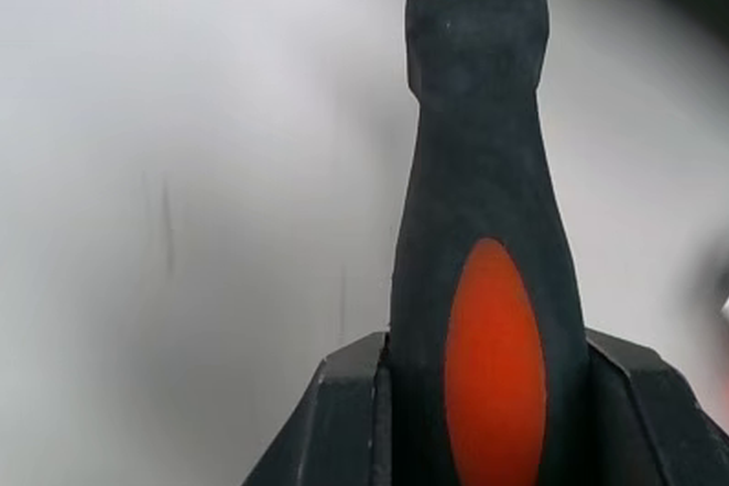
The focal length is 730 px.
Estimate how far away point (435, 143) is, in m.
0.085
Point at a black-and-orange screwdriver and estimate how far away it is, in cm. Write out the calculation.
Position in the image: (488, 349)
Opposite edges: (394, 278), (573, 272)
Span in the image = √((573 - 394)² + (278 - 272)²) = 179 px
Real span ≈ 2.0 cm
Depth = focal length · real span / span in the image = 730 · 2.0 / 179 = 8.2 cm
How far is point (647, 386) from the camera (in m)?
0.072
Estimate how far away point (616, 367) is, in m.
0.076
